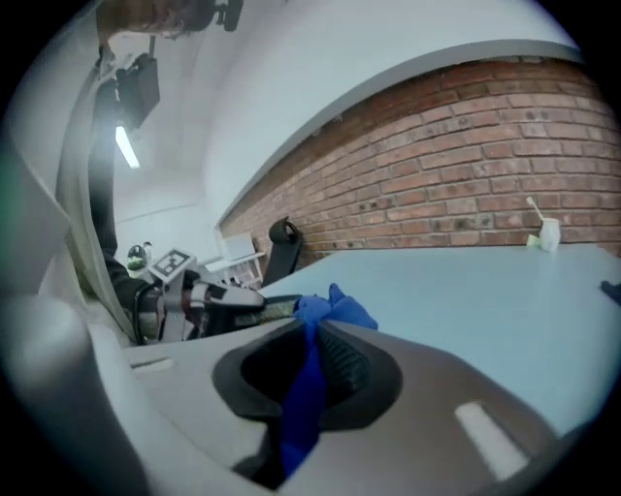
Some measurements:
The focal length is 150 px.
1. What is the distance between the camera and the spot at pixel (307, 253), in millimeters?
About 1064 mm from the camera.
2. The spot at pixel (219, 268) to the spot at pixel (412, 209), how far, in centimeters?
About 156.9 cm, straight-line.
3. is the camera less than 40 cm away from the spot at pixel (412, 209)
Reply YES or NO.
NO.
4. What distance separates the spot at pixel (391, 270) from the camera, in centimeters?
Its depth is about 42.7 cm.
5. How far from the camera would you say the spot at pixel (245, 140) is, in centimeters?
100.9 cm.
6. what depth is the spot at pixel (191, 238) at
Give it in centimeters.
The depth is 263.0 cm.
